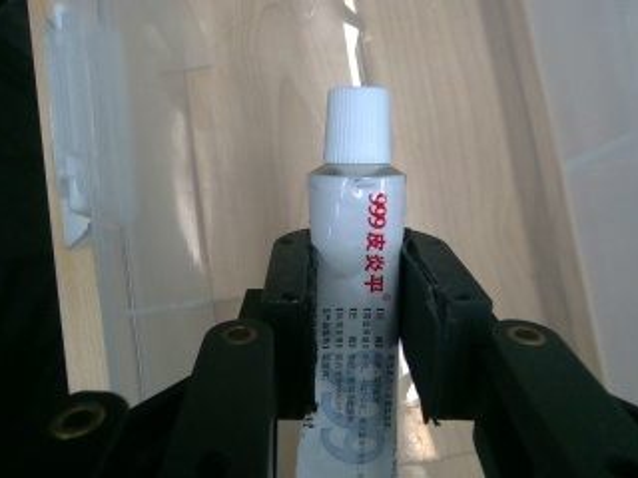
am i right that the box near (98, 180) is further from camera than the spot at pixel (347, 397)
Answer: yes
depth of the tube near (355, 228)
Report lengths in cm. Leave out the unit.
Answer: 9.1
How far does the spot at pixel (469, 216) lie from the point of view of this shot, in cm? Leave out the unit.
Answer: 21.9
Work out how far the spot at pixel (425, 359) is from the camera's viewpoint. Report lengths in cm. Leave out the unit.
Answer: 8.1
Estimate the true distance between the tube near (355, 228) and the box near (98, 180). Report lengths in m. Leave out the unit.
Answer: 0.076
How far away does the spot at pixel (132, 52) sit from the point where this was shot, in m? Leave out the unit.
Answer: 0.219
